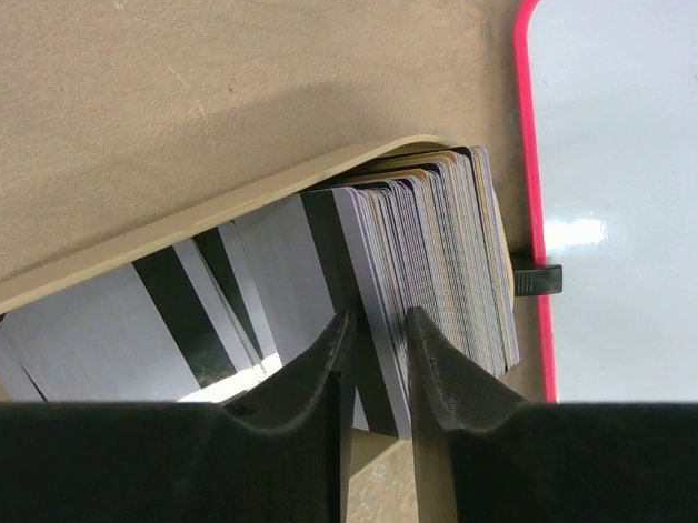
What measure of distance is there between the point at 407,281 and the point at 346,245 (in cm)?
2.0

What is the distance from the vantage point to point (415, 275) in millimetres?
139

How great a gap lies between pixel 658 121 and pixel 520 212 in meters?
0.07

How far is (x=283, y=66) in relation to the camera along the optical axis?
0.580 ft

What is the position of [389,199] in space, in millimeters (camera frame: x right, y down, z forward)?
(11, -17, 132)

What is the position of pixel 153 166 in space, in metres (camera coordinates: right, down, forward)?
(-0.062, -0.031, 0.160)

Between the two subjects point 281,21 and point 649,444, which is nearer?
point 649,444

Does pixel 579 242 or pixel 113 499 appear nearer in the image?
pixel 113 499

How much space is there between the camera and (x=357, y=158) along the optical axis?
15.1cm

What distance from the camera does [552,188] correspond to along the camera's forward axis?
0.733 ft

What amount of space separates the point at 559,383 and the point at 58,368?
21.9cm

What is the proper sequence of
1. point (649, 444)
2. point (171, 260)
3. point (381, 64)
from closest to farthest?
point (649, 444) < point (171, 260) < point (381, 64)

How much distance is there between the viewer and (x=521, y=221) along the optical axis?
0.823 feet

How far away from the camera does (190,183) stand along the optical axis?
16.6 centimetres

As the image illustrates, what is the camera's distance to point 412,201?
13.7cm

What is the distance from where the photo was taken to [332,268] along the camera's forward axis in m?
0.14

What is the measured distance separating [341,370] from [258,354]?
0.09 m

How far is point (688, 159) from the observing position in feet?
0.69

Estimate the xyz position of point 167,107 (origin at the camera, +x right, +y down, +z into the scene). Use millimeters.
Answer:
(-58, -50, 160)

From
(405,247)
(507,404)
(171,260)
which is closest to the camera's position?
(507,404)

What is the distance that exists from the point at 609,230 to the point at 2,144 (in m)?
0.24

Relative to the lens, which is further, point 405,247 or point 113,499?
point 405,247
